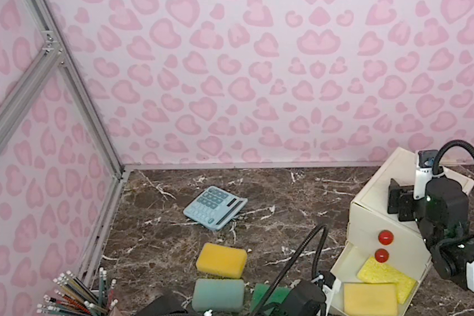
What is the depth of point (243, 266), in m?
1.004
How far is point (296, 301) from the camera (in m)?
0.705
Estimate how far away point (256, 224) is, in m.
1.102
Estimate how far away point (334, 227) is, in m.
1.097
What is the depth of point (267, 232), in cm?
108.6
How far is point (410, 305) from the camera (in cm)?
94.1
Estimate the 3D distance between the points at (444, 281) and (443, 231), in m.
0.373
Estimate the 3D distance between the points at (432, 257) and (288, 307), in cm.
25.7
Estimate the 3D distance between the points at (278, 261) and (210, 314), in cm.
49.8
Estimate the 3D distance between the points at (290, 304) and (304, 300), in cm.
3.0
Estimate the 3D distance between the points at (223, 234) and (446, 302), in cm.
56.7
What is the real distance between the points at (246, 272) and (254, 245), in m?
0.075
